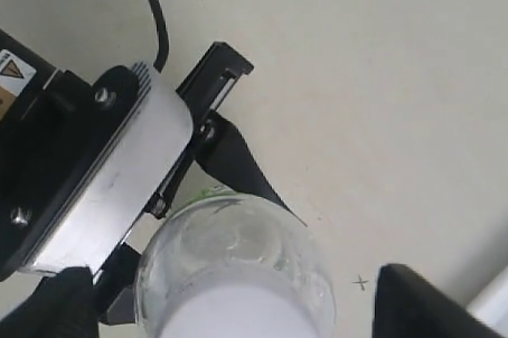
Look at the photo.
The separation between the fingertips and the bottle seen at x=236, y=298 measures 3 millimeters.
